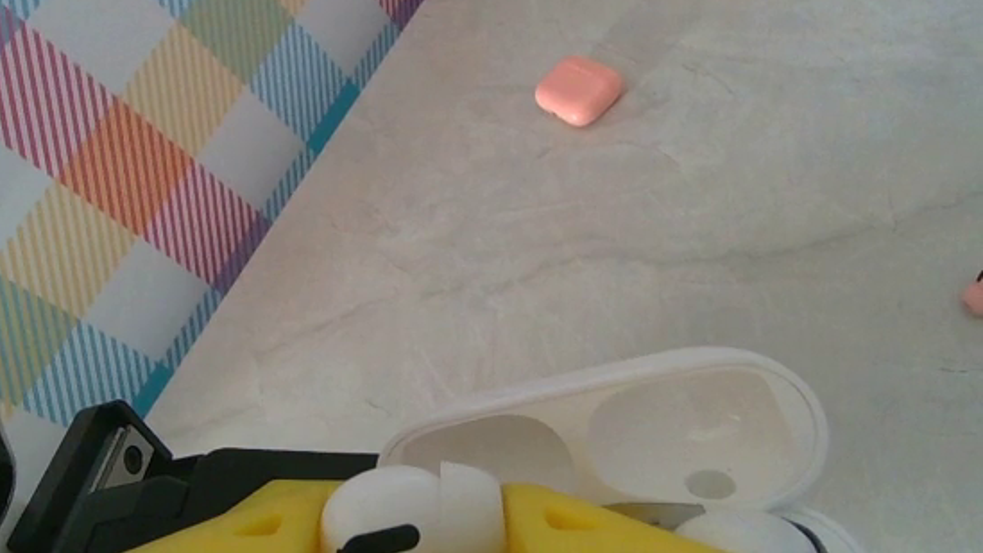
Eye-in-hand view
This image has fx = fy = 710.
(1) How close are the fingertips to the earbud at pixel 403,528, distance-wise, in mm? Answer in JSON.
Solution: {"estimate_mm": 14}
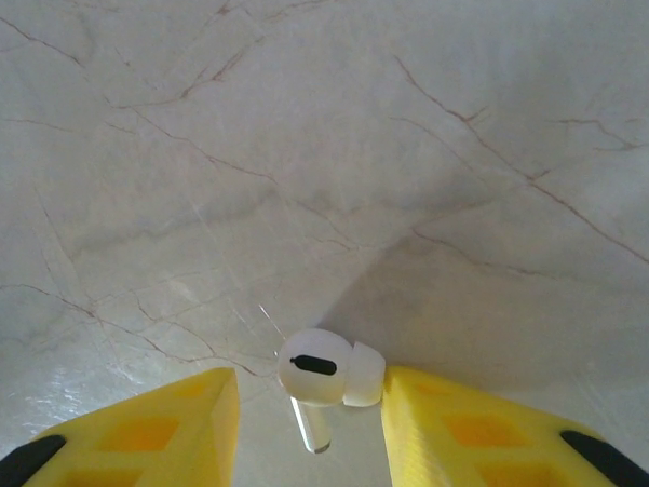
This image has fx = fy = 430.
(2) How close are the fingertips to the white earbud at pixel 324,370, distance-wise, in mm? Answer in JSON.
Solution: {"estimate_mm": 13}
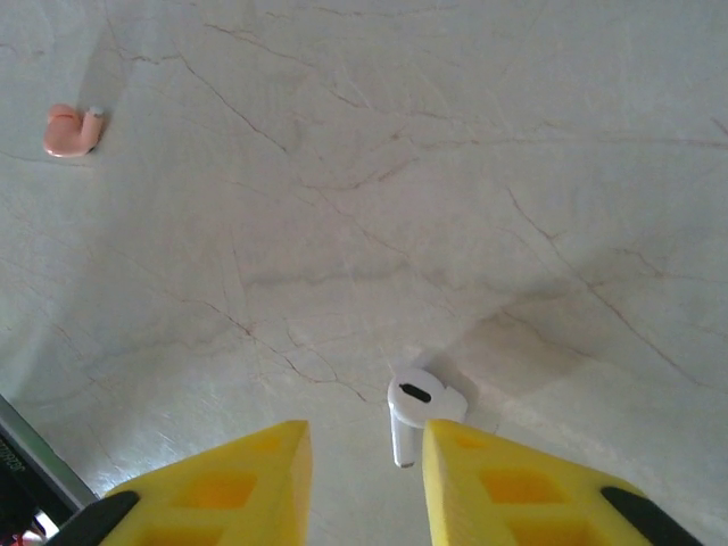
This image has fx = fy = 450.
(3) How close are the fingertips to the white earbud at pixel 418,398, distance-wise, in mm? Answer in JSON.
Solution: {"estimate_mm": 31}
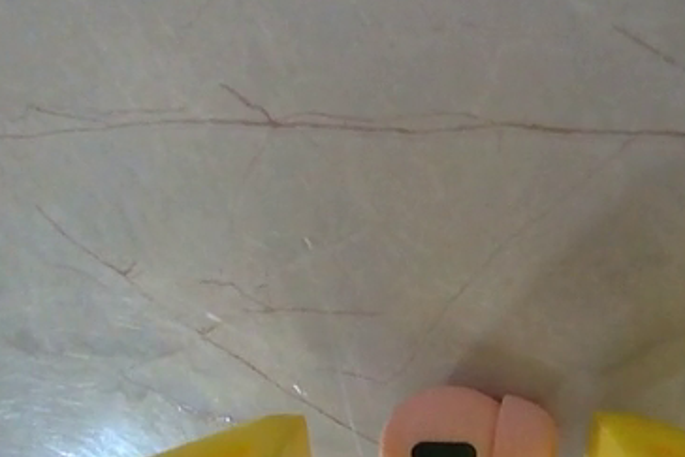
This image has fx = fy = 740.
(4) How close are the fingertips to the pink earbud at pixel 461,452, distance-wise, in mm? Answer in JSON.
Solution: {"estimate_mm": 3}
